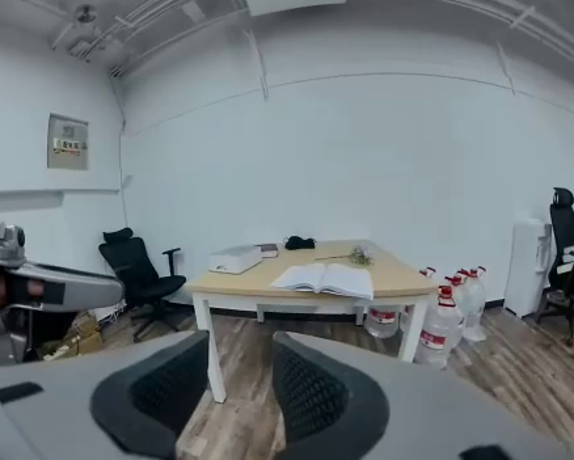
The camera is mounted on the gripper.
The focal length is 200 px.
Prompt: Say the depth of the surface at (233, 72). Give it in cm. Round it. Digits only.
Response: 159

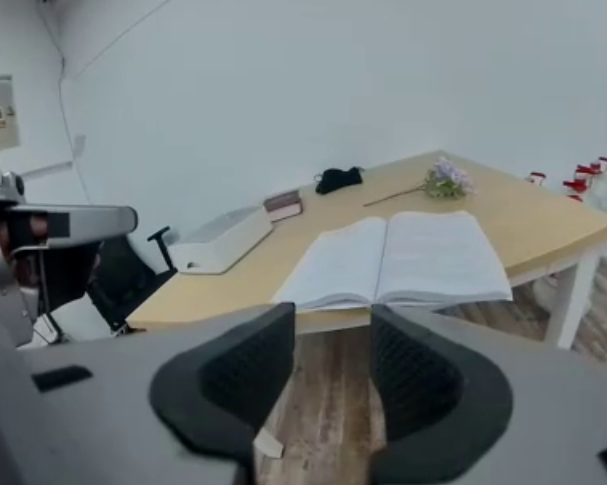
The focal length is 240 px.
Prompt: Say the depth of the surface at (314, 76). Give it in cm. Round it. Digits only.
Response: 103

